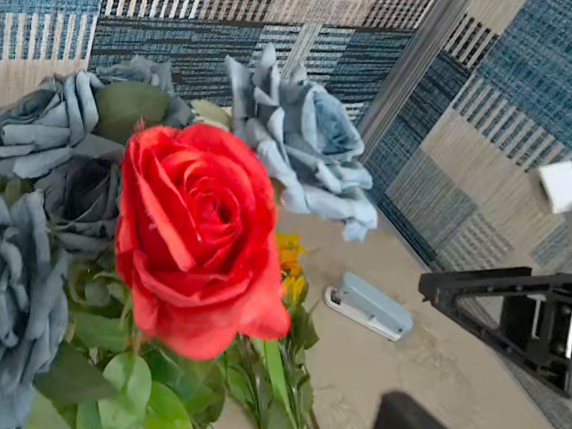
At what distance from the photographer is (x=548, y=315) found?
38.2cm

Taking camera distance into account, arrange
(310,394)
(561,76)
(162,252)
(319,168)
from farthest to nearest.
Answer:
(561,76) > (310,394) > (319,168) > (162,252)

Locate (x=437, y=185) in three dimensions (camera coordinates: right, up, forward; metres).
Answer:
(0.238, 0.053, 0.963)

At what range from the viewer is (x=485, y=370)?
826mm

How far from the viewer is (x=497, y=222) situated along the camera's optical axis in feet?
2.948

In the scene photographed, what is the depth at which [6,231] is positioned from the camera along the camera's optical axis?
206 millimetres

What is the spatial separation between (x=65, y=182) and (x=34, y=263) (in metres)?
0.047

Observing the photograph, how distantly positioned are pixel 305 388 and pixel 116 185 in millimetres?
425

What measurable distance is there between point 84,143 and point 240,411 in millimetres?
432

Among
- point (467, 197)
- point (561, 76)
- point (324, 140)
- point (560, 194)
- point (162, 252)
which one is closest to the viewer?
point (162, 252)

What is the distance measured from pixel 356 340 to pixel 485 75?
42.6 cm

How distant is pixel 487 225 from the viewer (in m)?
0.912

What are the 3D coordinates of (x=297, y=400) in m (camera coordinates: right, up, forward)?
(0.003, -0.182, 0.597)

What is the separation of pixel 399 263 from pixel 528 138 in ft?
0.806

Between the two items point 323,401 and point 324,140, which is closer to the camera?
point 324,140

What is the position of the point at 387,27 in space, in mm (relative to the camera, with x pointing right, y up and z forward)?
(156, 286, 859)

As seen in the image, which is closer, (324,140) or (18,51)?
(324,140)

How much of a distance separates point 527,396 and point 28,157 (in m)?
0.780

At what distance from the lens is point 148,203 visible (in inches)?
7.24

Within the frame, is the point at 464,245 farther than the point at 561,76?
Yes

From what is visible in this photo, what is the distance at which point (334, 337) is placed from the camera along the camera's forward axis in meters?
0.733

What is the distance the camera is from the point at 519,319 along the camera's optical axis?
400 millimetres

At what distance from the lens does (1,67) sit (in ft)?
1.679
